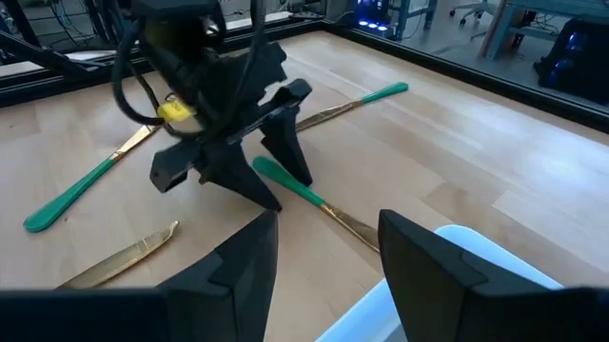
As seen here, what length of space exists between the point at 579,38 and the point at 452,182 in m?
2.560

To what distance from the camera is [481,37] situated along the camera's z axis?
122.48 inches

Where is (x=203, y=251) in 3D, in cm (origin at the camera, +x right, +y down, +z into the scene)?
(-8.5, 6.7, 26.0)

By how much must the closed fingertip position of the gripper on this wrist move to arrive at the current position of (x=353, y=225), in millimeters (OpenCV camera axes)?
(34, 31, 171)

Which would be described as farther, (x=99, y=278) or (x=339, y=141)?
(x=339, y=141)

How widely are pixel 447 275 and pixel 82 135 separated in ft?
1.503

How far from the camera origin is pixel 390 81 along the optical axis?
51.1 cm

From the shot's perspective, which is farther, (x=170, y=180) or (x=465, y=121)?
(x=465, y=121)

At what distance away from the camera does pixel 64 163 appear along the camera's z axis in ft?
1.144

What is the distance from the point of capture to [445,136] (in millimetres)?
389

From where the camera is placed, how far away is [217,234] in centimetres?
27.3

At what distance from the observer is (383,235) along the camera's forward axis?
10.2 cm

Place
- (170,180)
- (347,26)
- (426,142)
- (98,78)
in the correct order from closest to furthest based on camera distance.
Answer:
(170,180) → (426,142) → (98,78) → (347,26)

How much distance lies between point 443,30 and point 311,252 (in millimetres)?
3730

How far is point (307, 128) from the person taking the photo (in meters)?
0.403

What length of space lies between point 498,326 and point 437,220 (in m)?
0.249

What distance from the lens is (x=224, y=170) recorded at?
0.273m

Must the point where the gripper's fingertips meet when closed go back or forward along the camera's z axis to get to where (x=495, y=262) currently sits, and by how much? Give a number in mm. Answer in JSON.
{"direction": "forward", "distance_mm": 89}

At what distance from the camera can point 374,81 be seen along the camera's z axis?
511mm

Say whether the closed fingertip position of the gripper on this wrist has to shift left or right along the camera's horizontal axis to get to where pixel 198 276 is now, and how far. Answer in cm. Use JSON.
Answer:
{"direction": "left", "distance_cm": 3.1}

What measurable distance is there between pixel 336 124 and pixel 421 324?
34.5 cm

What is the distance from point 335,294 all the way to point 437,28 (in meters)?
3.806

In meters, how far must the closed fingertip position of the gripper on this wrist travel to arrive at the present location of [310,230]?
0.171

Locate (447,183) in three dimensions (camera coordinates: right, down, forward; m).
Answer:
(0.150, 0.013, 0.322)

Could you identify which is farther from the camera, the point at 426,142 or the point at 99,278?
the point at 426,142

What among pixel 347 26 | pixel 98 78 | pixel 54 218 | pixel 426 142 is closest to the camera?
pixel 54 218

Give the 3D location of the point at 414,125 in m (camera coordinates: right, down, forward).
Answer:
(0.145, -0.060, 0.408)
